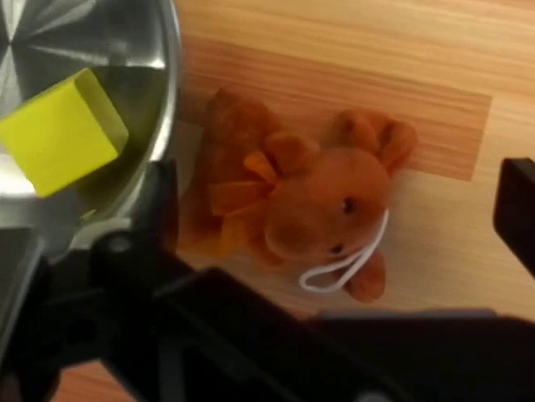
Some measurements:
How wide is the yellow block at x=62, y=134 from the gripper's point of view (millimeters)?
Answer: 38 mm.
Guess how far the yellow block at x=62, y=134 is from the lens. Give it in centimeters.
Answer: 20.0 cm.
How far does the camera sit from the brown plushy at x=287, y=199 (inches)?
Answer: 7.8 in.
